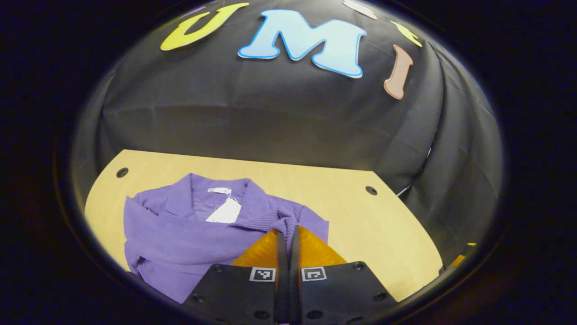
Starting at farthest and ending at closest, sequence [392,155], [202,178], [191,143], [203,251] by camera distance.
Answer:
[392,155] → [191,143] → [202,178] → [203,251]

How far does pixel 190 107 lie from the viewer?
0.326m

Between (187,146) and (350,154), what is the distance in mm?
595

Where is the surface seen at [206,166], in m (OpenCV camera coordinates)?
(-0.250, 0.005, 0.387)

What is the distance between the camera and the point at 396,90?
355 mm

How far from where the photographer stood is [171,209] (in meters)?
0.209

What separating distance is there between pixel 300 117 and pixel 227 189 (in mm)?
301

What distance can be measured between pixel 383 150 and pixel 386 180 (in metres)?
0.216

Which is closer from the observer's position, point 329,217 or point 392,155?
point 329,217

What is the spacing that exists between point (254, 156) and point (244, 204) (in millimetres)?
213

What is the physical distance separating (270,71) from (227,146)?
11.21 inches

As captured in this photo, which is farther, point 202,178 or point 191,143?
point 191,143

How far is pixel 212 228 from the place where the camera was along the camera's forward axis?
0.672ft

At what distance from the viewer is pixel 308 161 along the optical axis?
0.510 metres

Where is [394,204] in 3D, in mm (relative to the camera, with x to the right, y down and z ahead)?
(396, 168, 419)

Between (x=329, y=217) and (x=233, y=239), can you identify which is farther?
(x=329, y=217)

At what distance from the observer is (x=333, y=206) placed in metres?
0.365

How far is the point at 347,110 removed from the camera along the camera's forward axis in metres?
0.402

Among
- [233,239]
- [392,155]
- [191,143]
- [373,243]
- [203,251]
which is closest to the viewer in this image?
[203,251]

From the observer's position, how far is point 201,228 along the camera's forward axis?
196mm

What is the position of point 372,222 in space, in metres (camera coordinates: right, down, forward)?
(0.232, 0.181, 0.323)

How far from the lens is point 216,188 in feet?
1.045

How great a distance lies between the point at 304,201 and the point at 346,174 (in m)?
0.271
